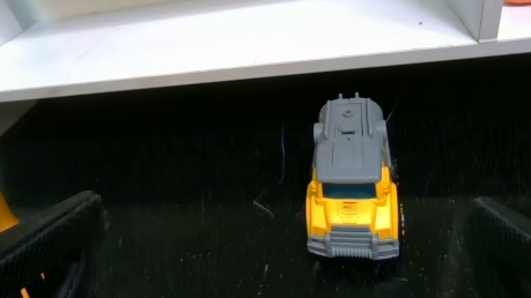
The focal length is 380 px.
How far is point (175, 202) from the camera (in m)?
0.33
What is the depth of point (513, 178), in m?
0.28
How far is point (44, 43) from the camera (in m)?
0.45
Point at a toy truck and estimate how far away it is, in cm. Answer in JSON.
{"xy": [353, 209], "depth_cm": 22.7}
